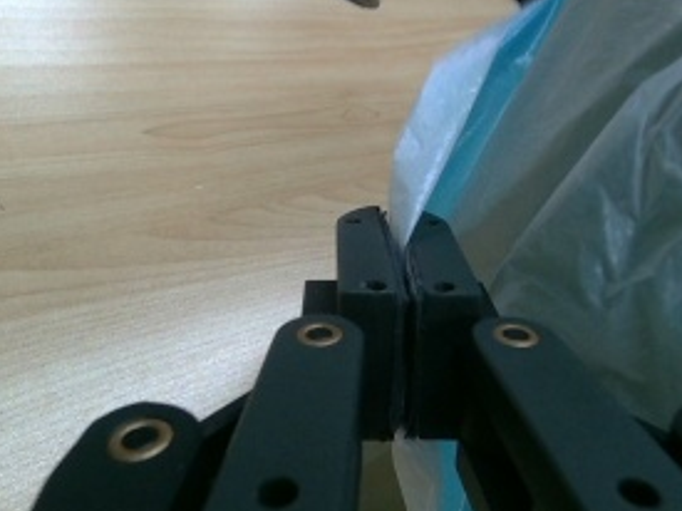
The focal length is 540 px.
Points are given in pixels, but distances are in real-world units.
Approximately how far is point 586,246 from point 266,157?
0.193 metres

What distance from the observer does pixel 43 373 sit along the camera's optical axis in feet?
0.601

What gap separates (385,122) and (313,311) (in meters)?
0.277

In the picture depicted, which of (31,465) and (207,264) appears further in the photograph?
(207,264)

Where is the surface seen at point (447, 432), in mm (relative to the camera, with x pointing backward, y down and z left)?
(-90, 30, -18)

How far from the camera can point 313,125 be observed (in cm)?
32.0

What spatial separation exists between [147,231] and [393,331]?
17.3cm

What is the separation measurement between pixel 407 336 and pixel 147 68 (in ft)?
0.827

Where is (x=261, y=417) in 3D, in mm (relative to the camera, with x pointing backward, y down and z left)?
(-61, 18, 9)

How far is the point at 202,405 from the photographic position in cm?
20.0

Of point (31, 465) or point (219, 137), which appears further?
point (219, 137)

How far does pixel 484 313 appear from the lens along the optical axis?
8.7 cm

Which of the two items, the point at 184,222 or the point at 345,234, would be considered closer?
the point at 345,234

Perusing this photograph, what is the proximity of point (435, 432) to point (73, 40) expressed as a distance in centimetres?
27.4

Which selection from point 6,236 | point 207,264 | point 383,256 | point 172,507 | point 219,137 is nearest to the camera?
point 172,507

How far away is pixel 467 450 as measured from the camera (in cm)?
8.1

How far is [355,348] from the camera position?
2.86 inches

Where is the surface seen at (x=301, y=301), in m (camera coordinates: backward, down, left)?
(-0.245, 0.021, 0.018)

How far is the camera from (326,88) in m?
0.347

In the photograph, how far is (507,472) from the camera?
7.4 centimetres

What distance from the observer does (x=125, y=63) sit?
11.05 inches

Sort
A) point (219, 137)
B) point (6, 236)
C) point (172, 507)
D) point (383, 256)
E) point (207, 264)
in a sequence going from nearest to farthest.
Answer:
point (172, 507), point (383, 256), point (6, 236), point (207, 264), point (219, 137)

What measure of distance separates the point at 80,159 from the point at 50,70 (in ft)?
0.179
